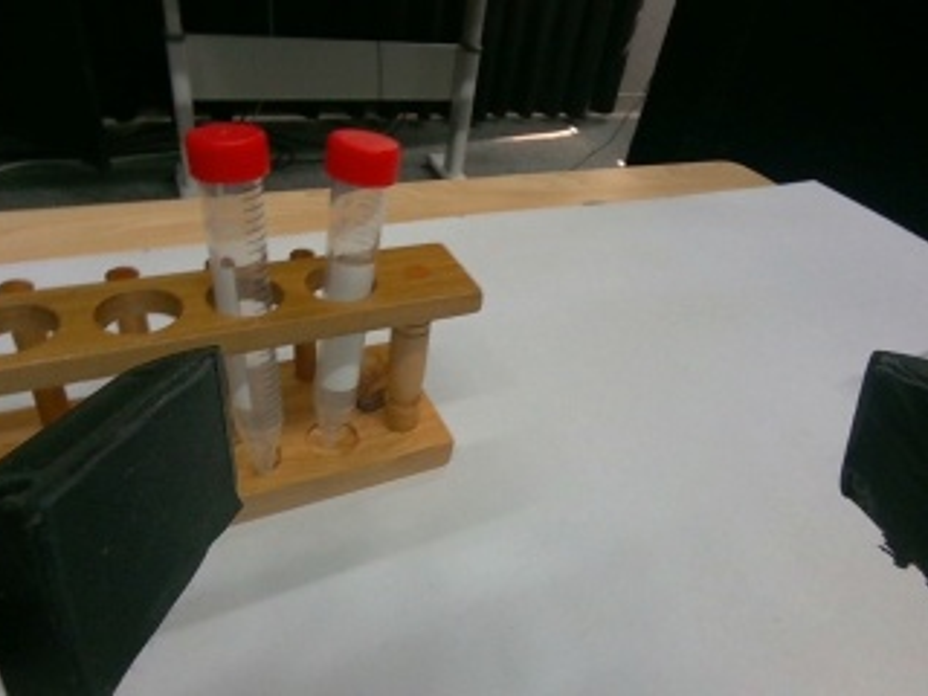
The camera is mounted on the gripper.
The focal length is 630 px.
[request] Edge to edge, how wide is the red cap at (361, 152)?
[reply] ~2.0cm
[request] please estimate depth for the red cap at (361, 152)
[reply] ~17.5cm
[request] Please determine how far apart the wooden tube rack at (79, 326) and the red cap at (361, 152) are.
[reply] ~9.0cm
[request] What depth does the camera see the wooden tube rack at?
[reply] ~16.9cm
